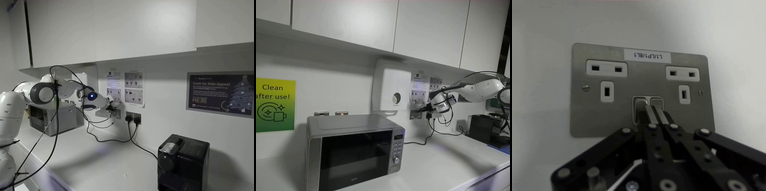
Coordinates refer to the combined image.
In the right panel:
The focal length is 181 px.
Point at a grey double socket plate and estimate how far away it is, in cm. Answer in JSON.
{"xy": [598, 116], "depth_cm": 16.2}
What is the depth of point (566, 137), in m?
0.15
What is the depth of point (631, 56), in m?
0.18
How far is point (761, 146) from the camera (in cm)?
19.8
